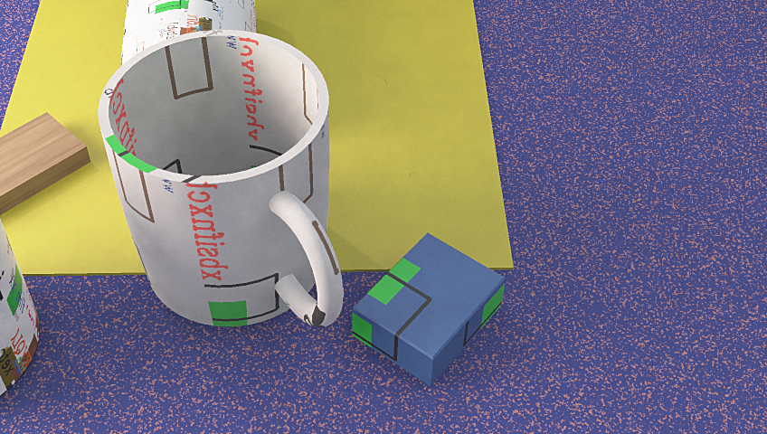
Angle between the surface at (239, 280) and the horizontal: 87 deg
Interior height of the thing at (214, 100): 9.1 centimetres
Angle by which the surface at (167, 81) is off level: 89 deg
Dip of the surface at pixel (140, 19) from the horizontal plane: 38 deg
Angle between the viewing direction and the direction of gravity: 42 deg
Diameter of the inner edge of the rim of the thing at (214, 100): 8.2 centimetres
